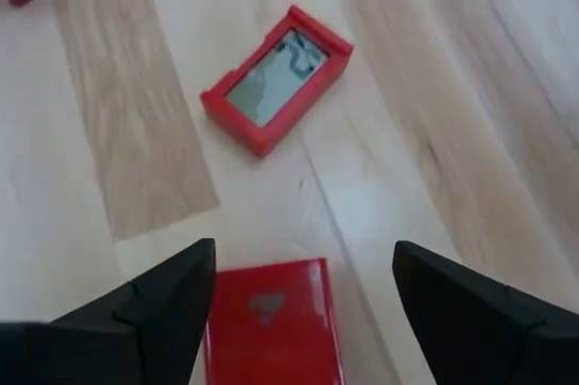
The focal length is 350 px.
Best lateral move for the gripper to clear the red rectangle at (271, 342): right.
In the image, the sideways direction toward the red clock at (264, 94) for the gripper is left.
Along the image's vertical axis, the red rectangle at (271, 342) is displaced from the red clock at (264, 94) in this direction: down.
